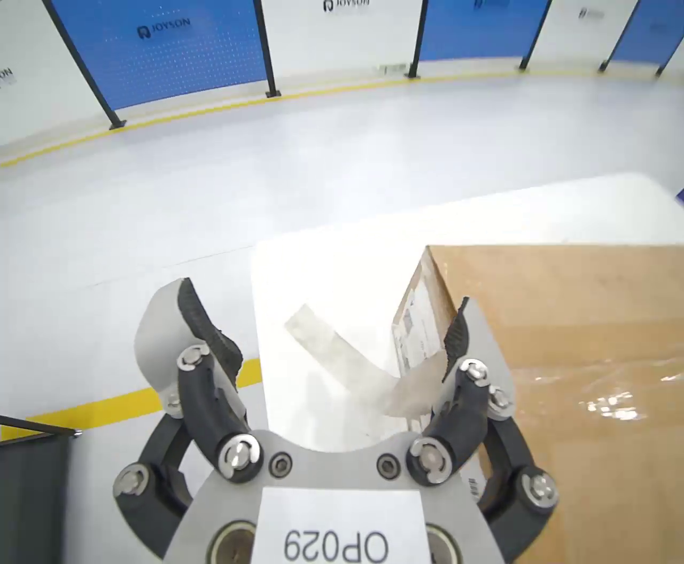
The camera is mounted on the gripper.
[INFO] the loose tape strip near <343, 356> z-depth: 33.2 centimeters
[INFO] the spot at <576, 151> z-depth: 174.2 centimeters
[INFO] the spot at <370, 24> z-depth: 203.2 centimeters
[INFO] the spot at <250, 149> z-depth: 180.5 centimeters
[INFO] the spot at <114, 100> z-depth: 197.6 centimeters
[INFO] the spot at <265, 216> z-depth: 143.3 centimeters
